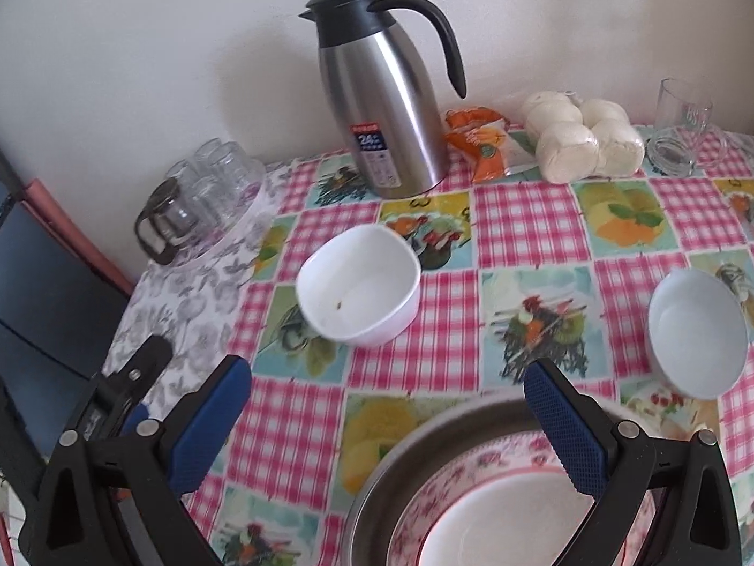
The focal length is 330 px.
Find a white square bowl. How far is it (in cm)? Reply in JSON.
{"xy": [360, 285], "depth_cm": 35.7}
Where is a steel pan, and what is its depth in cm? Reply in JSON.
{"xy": [379, 489], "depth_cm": 18.5}
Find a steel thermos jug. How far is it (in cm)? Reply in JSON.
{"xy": [387, 98], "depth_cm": 32.5}
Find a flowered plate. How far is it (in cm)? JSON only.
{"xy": [487, 511], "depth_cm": 14.3}
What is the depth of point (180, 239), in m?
0.51
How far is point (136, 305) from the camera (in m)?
0.49
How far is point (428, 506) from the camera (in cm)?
17.7
